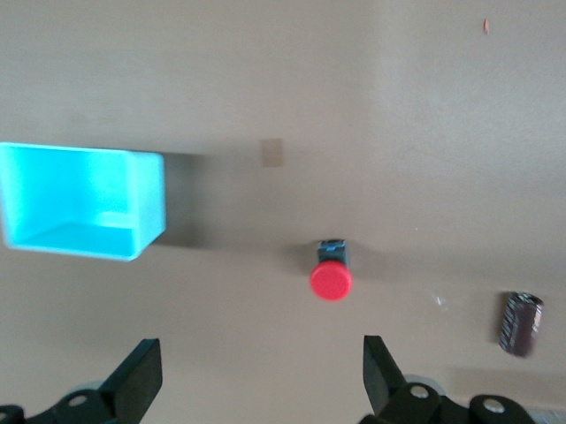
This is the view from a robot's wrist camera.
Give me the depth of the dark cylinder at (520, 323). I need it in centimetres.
Roughly 35.3 centimetres.
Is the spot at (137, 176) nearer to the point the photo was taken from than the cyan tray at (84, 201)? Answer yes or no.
Yes.
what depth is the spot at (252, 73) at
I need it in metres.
Roughly 0.348 metres.
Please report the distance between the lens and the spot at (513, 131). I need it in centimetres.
Roughly 32.7 centimetres.
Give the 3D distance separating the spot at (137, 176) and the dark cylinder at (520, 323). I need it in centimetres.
Roughly 41.7 centimetres.
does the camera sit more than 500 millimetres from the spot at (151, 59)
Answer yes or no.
No.
